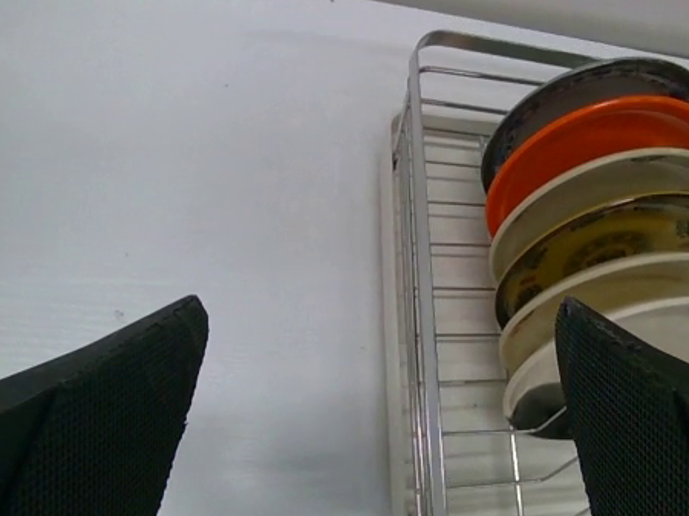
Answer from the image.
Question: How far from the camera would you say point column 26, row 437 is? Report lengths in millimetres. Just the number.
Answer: 83

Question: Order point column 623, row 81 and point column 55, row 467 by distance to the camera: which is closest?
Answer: point column 55, row 467

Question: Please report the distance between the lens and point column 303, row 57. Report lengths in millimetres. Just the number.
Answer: 475

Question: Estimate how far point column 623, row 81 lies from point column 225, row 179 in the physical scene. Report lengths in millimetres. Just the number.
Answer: 267

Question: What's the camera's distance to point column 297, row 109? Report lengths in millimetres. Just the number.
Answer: 460

